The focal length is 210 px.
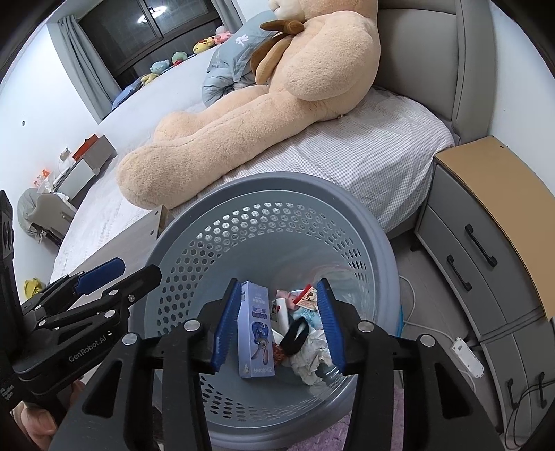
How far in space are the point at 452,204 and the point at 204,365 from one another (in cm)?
60.1

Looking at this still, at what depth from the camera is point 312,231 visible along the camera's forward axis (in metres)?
0.260

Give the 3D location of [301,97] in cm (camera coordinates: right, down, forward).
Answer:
(4.8, -29.5, 37.9)

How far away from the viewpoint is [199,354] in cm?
6.5

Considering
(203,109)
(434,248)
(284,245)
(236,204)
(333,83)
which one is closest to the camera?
(236,204)

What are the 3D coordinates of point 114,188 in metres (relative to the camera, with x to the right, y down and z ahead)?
(-0.857, -0.251, 0.847)

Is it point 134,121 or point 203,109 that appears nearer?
point 203,109

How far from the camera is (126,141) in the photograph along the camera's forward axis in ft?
4.516

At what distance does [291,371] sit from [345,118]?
0.618m

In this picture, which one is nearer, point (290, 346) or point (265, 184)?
point (265, 184)

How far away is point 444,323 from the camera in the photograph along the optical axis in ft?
1.746

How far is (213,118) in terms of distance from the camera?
0.608 meters

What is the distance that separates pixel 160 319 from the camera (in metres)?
0.214

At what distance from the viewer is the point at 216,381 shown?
214 mm

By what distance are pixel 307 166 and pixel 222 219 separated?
0.253 meters

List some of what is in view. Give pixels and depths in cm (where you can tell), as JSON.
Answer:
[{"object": "black band", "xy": [295, 333]}, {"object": "small red-and-tan wrapper", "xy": [308, 295], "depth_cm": 36.5}, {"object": "pale blue carton", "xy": [256, 330], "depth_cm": 29.4}]

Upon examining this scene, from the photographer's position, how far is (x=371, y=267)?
0.492 feet

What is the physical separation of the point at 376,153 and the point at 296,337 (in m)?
0.407
